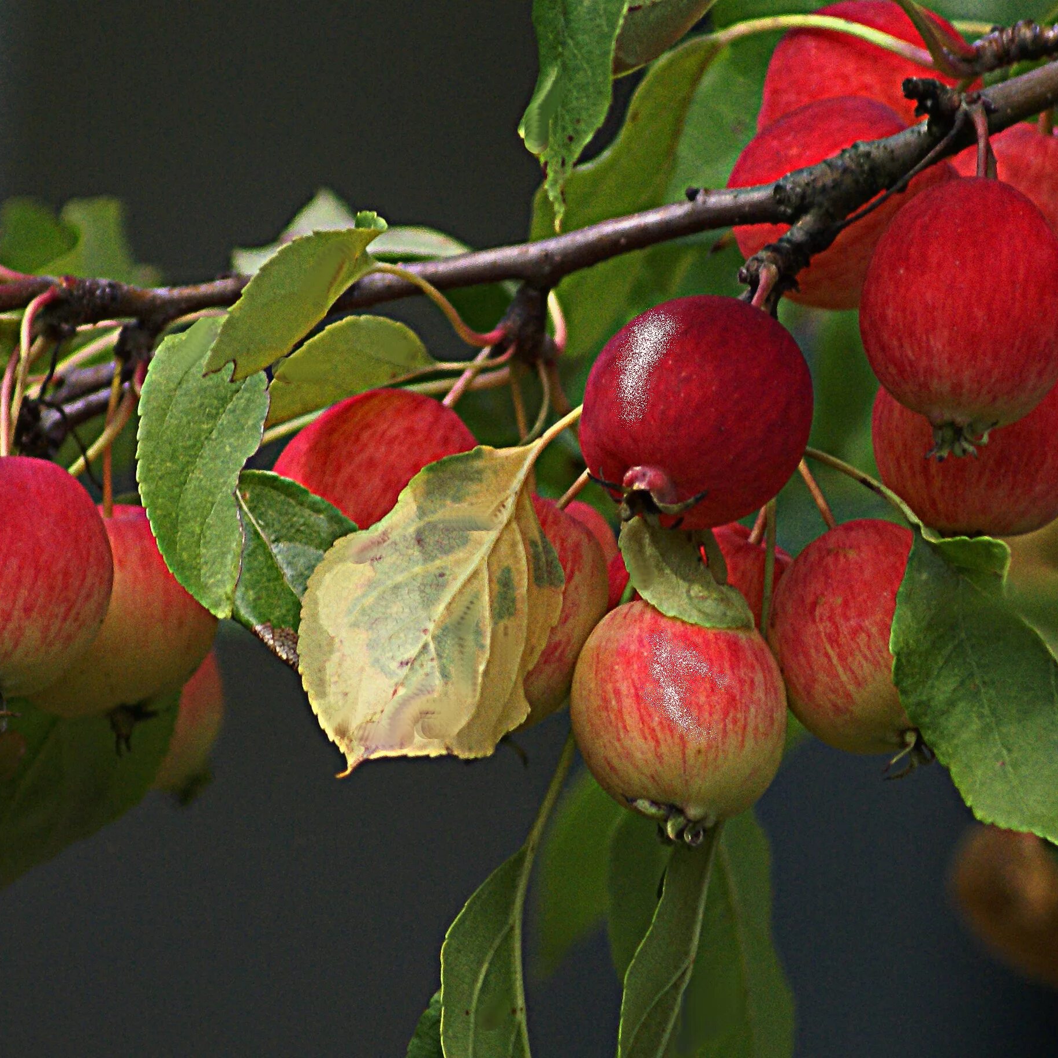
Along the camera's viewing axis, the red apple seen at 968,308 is 246 mm out.
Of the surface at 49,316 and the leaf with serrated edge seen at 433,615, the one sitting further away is the surface at 49,316.
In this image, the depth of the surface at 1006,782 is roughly 249 mm.
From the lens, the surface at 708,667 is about 251 mm away.
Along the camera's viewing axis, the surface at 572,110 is 268 mm out.
